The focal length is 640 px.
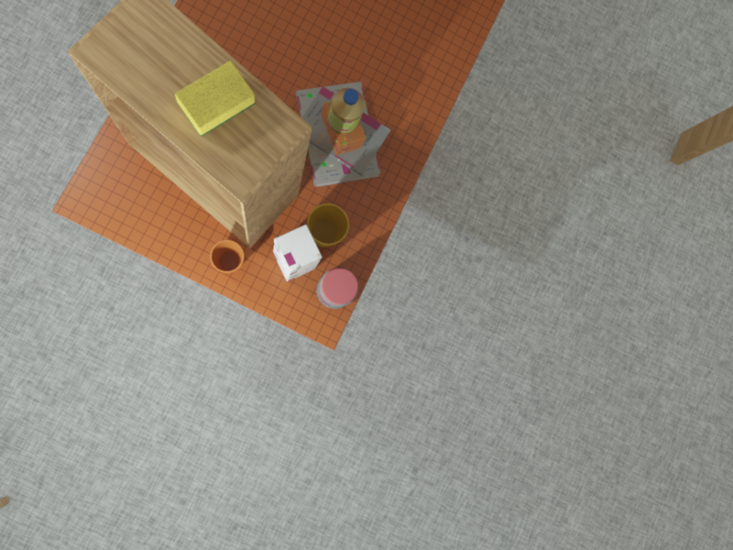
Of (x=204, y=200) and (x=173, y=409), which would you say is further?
(x=173, y=409)

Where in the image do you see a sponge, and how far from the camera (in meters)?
(215, 98), 0.987 meters

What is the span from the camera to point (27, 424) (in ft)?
7.15

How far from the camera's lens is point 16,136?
7.477 feet

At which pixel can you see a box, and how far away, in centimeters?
[296, 252], 127.9 centimeters

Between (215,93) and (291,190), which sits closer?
(215,93)

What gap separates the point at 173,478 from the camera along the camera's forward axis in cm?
223.1

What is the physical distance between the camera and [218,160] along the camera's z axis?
1.01 meters

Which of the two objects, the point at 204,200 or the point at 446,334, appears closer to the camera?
the point at 204,200

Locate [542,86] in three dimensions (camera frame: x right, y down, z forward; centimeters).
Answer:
(71.7, -76.5, 261.7)

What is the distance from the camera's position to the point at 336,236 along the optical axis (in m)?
1.48

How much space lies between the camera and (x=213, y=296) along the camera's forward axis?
2321 mm

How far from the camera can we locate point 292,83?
1523 millimetres

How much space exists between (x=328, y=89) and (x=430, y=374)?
125.3cm

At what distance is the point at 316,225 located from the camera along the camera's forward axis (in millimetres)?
1489

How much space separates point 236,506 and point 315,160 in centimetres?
136.0

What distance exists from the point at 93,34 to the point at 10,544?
1.85 metres

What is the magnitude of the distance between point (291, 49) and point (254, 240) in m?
0.48

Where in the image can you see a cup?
[328,225]

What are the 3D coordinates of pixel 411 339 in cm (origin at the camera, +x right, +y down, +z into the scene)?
(17.0, 24.2, 241.5)
